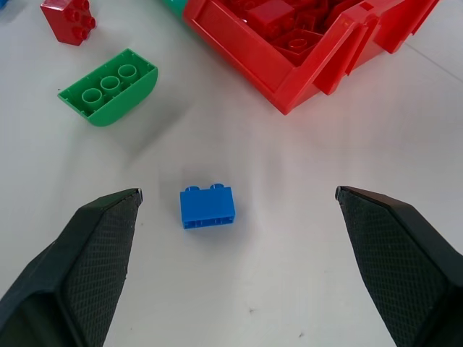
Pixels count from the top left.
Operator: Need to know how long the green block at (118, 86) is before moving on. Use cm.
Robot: about 6.0 centimeters
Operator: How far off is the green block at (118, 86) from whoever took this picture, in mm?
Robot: about 189 millimeters
